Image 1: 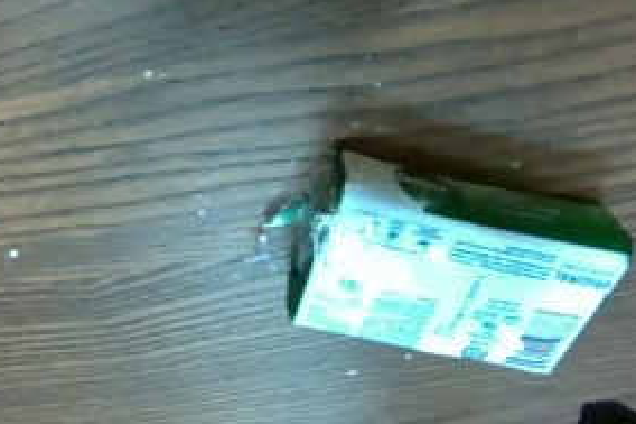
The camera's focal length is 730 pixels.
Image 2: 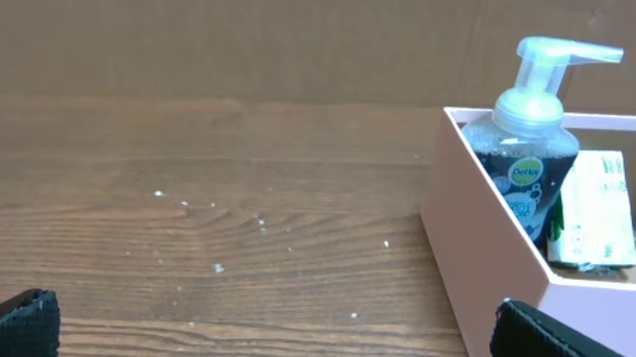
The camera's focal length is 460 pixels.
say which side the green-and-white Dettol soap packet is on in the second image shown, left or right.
right
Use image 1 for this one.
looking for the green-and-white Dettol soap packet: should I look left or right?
right
